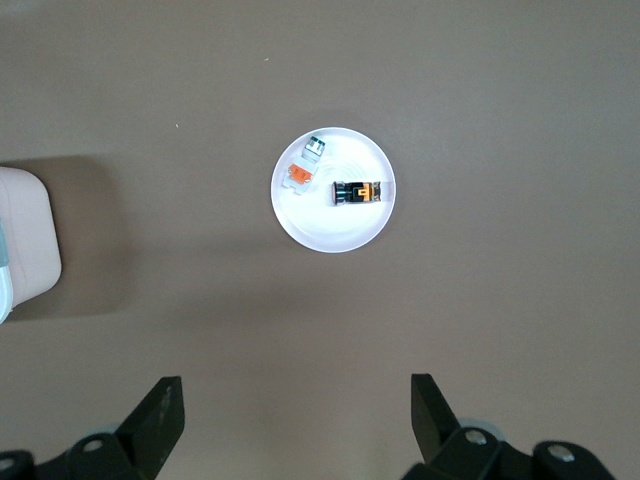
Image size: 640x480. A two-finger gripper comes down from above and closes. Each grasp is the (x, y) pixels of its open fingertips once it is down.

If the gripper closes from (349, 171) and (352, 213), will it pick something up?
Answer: Yes

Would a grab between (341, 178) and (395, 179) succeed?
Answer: No

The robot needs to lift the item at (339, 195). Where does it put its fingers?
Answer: [[356, 176], [357, 208]]

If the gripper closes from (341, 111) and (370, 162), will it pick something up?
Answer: No

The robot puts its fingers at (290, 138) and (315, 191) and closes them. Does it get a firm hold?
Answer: Yes

